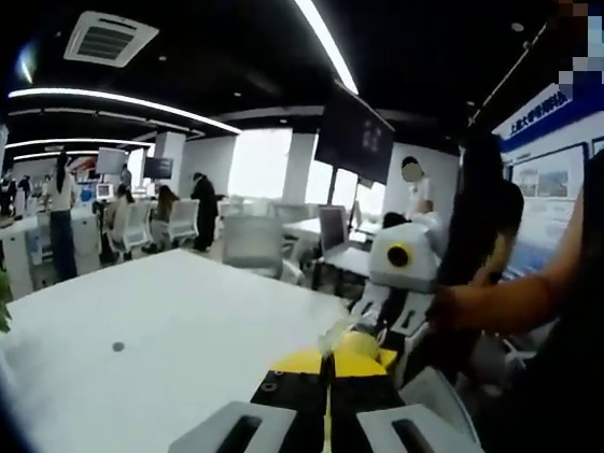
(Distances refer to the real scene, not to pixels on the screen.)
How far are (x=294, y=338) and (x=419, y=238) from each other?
1.638ft

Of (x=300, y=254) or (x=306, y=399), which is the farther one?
(x=300, y=254)

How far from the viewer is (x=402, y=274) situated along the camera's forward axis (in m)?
0.208

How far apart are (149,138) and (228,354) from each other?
23.574 ft

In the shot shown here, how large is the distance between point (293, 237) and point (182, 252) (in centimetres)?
148.8

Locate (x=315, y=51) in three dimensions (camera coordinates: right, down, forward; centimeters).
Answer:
(9.1, -221.4, 223.6)

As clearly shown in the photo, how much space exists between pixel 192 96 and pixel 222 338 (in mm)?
4581

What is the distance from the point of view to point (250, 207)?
14.563ft

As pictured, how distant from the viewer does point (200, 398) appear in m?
0.318

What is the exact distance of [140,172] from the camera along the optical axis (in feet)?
17.278

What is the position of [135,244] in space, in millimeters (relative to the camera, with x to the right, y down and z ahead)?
(-1988, 165, 2158)

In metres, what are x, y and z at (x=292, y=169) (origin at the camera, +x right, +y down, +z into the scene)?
(-0.241, -1.324, 5.198)

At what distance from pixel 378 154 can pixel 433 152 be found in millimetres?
3902

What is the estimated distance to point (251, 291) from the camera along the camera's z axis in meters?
0.835

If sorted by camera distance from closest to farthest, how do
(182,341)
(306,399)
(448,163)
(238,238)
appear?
(306,399) < (182,341) < (238,238) < (448,163)

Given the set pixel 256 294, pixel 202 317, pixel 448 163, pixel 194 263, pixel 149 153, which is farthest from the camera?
pixel 149 153

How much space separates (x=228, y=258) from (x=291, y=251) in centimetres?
98.1

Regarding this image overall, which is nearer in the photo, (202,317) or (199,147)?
(202,317)

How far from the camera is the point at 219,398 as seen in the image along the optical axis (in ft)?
1.085

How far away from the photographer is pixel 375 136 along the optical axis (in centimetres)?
101.7

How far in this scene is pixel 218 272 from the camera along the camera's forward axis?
3.158 feet

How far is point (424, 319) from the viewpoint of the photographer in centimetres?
19.3

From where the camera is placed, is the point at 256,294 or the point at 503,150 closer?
the point at 256,294
